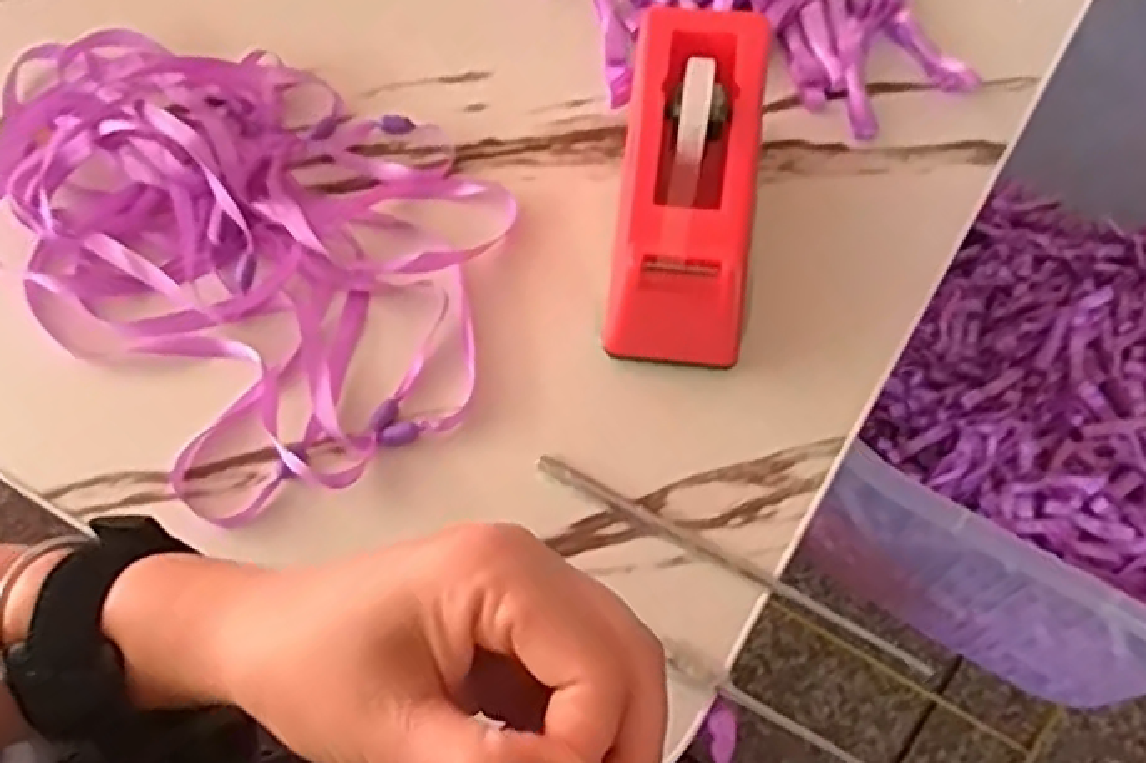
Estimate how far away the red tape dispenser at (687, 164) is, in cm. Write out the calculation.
Edges: (705, 10), (669, 364)
Actual size ~ 16.2 cm
Apparent size = sqrt((705 - 669)**2 + (364 - 10)**2) = 356 px
Focal length ~ 970 px
Depth = focal length * actual size / apparent size = 970 * 16.2 / 356 = 44.1 cm
